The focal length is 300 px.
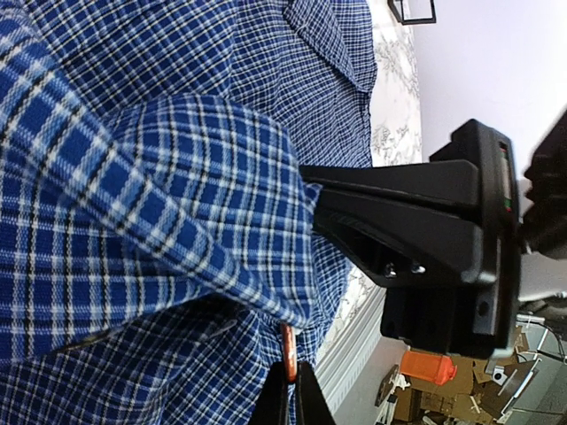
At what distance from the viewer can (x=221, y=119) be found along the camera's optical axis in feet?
0.253

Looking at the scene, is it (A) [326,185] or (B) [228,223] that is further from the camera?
(A) [326,185]

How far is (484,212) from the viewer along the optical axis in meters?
0.094

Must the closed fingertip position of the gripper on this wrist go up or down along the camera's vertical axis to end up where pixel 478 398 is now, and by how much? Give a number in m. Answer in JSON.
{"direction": "down", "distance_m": 1.577}

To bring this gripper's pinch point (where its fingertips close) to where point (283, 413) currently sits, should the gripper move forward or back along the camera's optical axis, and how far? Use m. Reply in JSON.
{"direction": "back", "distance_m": 0.026}

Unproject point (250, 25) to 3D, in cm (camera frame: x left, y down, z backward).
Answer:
(2.3, -11.5, -15.2)

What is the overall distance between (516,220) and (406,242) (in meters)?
0.054

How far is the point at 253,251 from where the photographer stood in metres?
0.080

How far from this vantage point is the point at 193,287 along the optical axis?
2.57 inches

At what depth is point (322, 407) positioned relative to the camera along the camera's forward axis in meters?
0.064

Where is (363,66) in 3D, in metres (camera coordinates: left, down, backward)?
(-0.076, -0.154, -0.272)

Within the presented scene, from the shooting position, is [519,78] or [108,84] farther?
[519,78]

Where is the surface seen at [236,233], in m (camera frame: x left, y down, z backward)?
(0.014, 0.004, -0.077)

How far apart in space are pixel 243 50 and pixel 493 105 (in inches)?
26.52

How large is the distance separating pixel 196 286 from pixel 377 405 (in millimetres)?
725

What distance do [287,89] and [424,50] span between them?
0.621 m

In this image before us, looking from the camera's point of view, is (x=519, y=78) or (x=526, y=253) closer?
(x=526, y=253)

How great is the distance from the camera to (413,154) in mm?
575

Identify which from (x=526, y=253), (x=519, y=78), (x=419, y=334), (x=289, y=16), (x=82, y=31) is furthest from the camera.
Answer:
(x=519, y=78)

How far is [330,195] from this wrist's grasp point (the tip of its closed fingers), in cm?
6.5

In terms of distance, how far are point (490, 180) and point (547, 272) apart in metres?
0.058

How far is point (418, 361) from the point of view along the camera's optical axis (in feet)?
2.571

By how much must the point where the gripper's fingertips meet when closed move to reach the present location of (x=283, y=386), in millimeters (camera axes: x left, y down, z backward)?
(3, -5, 17)

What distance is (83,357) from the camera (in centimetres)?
8.1

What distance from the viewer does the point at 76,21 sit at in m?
0.071

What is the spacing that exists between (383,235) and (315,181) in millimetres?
31

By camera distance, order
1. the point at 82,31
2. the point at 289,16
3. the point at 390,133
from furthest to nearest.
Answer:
1. the point at 390,133
2. the point at 289,16
3. the point at 82,31
